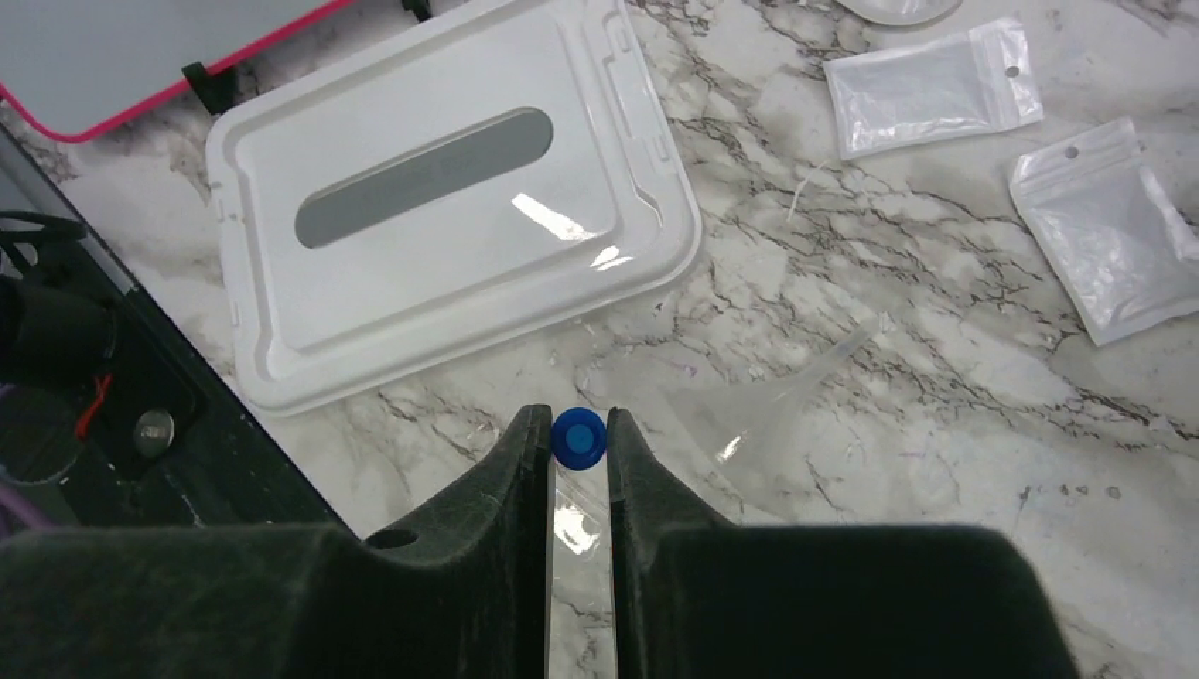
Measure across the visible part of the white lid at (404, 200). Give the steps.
Real span ≈ 28.8 cm
Edge pixels: (222, 265), (660, 110)
Span in the image = √((660 - 222)² + (265 - 110)²) = 465 px
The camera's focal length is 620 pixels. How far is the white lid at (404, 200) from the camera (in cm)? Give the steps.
Distance from the camera = focal length · real span / span in the image = 620 · 28.8 / 465 = 38.4 cm
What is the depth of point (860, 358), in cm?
30.4
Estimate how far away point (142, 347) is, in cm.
39.5
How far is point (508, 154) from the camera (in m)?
0.351
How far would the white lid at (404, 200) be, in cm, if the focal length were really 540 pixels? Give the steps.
Distance from the camera = focal length · real span / span in the image = 540 · 28.8 / 465 = 33.4 cm
